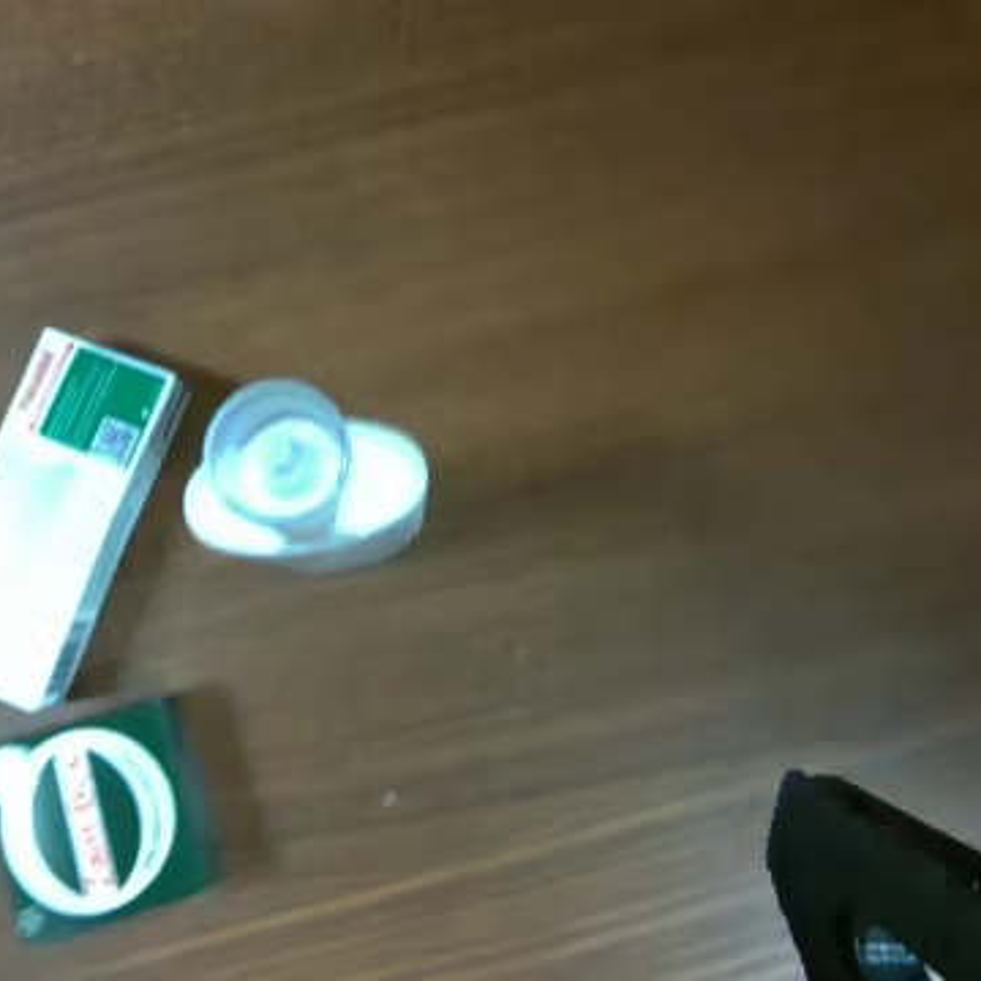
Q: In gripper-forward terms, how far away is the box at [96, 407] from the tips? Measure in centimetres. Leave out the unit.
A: 20.8
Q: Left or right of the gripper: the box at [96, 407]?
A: left
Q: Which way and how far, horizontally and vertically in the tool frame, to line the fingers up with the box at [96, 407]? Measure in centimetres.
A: left 9.3 and down 2.7
